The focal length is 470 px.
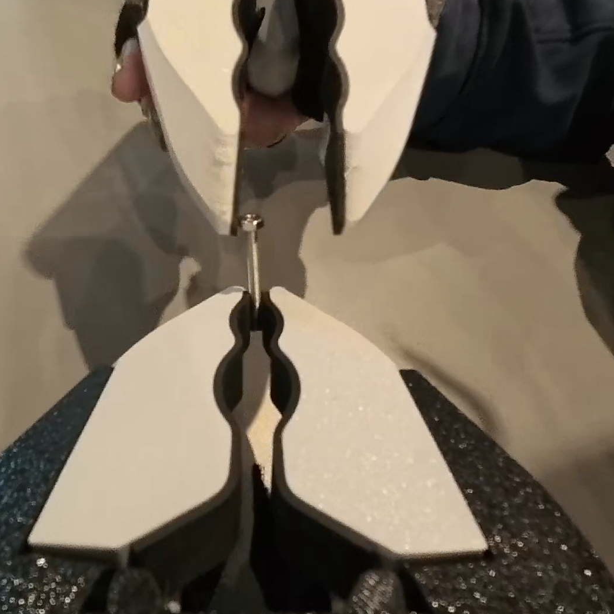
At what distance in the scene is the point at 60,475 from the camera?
6.8cm

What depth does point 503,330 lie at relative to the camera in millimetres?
225

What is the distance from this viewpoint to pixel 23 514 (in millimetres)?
62

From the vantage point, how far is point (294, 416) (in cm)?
8.4

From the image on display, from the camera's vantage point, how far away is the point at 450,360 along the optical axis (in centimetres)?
20.8

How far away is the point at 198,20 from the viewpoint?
0.116 m

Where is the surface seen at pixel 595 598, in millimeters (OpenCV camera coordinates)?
(35, 36, 62)

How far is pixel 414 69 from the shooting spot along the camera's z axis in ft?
0.395

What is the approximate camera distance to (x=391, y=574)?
61mm

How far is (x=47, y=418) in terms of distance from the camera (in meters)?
0.078
